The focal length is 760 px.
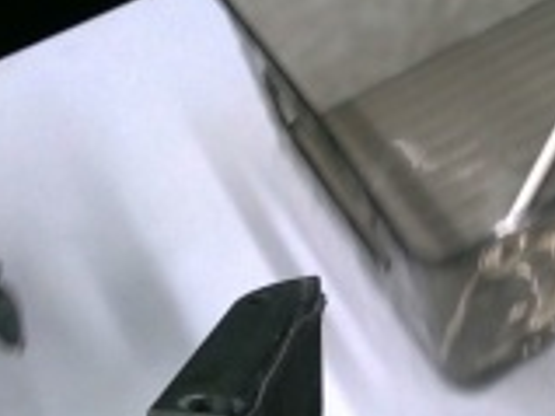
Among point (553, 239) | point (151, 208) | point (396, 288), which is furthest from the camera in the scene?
point (151, 208)

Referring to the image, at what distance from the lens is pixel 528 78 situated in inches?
12.47

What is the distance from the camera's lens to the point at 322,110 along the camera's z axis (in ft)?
1.110

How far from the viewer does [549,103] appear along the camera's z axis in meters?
0.305

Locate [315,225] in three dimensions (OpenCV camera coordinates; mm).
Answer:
(16, 7, 303)

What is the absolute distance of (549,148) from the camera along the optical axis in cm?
28.9

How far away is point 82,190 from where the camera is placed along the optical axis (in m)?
0.354

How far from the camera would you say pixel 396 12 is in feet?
1.052

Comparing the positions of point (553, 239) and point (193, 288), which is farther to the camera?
point (193, 288)

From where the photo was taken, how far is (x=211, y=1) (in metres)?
0.419

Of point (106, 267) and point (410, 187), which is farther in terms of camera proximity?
point (106, 267)

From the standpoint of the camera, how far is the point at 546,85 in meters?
0.311

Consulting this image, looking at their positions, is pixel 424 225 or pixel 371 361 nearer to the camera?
pixel 371 361

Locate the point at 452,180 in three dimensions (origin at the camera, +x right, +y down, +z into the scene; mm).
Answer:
(69, -11, 295)

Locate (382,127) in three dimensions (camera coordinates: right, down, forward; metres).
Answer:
(0.045, -0.034, 0.323)

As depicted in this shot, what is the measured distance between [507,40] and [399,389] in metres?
0.174

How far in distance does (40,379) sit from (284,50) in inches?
6.07

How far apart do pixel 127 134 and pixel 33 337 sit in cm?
10.5

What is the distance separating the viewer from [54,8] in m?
0.592

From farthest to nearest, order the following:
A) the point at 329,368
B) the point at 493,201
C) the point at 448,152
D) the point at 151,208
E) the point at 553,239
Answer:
the point at 151,208 > the point at 448,152 > the point at 493,201 > the point at 329,368 > the point at 553,239

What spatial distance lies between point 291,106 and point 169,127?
12.0 centimetres

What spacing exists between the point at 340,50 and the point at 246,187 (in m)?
0.069

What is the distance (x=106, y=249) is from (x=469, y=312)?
0.175 metres
